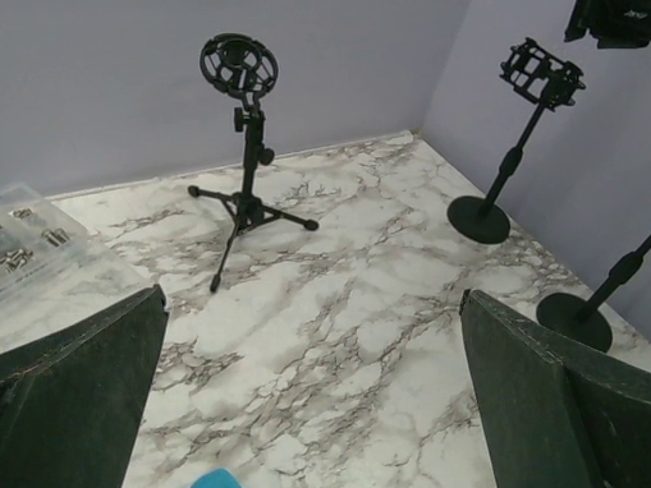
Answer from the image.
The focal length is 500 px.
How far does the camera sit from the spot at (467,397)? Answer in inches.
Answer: ~23.5 inches
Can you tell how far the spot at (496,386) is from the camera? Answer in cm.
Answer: ~11.8 centimeters
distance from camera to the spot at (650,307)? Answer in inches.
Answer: ~30.1 inches
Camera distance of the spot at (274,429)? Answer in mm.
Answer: ~519 millimeters
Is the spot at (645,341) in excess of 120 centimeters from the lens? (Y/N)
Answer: N
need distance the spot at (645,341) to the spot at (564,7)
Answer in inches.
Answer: ~20.7 inches
